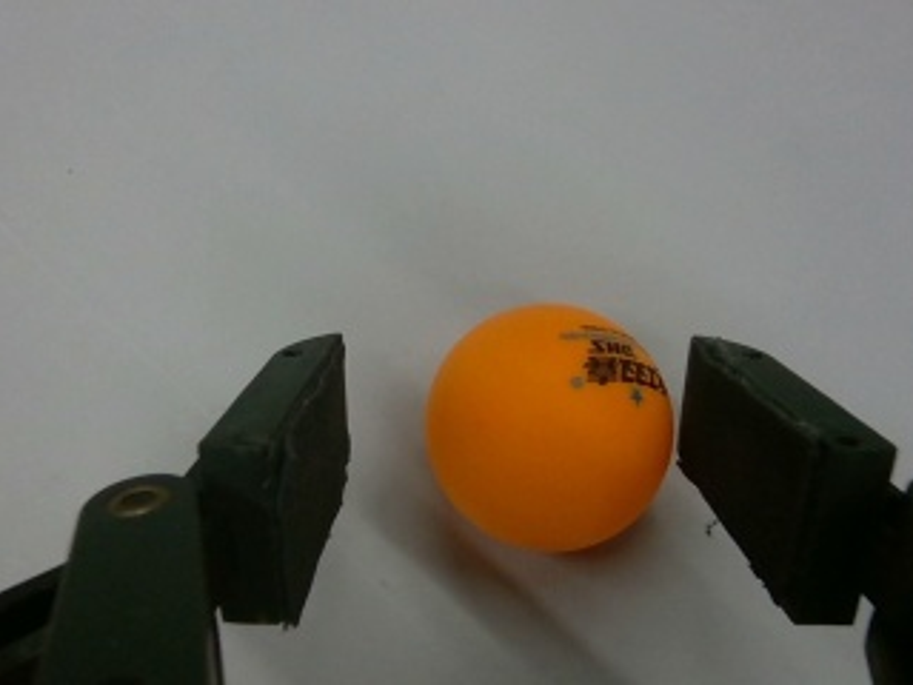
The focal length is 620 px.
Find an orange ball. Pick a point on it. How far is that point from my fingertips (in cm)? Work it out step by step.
Where the fingertips would meet: pixel (513, 378), depth: about 11.2 cm
Orange ball: pixel (552, 418), depth: about 8.4 cm
Ahead = object depth - fingertip depth = 8.4 - 11.2 = -2.8 cm
Right of the fingertips: about 0.3 cm
Down from the fingertips: about 0.4 cm
Distance = sqrt(ahead^2 + right^2 + down^2) = sqrt((-2.8)^2 + 0.3^2 + 0.4^2) = 2.8 cm
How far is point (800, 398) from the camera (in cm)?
7.4
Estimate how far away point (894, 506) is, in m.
0.065
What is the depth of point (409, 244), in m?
0.136
